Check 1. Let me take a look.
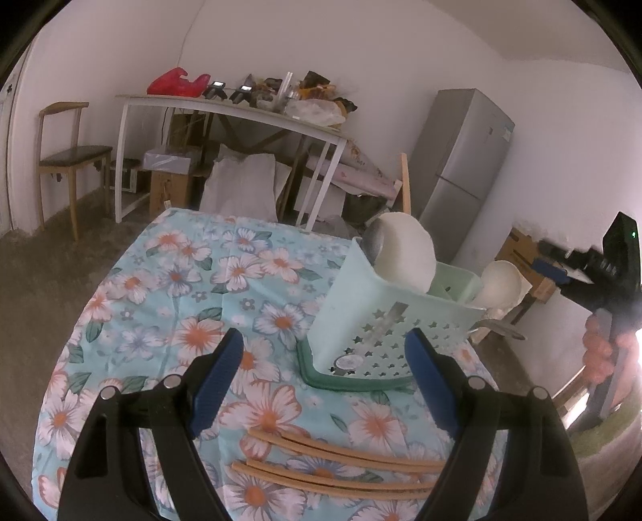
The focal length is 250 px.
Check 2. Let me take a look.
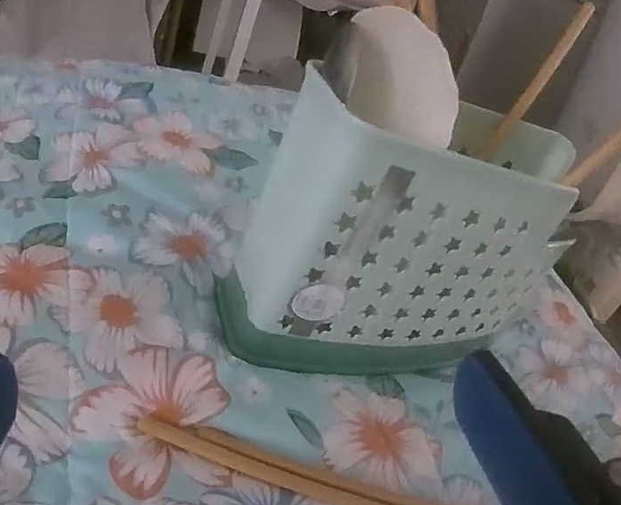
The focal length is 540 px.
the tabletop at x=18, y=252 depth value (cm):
24.8
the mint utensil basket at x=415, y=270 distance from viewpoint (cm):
24.5
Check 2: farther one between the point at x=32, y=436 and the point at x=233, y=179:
point at x=233, y=179
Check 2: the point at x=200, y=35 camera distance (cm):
168.4
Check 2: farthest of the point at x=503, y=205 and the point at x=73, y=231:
point at x=73, y=231
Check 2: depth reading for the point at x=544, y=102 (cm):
208.8
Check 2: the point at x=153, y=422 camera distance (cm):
20.9
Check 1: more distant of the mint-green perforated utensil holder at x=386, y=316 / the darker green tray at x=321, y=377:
darker green tray
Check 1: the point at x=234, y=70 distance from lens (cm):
147.1
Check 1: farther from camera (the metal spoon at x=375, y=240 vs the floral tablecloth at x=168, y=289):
floral tablecloth
